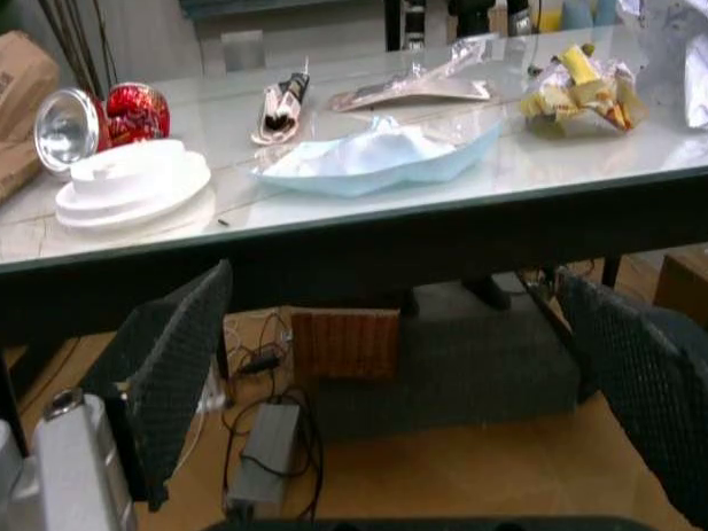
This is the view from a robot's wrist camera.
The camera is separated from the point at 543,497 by 94.0 cm.
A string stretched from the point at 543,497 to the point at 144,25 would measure 274.2 cm.
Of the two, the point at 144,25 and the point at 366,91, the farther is the point at 144,25.
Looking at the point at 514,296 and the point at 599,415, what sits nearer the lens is the point at 599,415.
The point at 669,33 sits 29.7 cm from the camera.
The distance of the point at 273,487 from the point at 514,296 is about 96.2 cm.
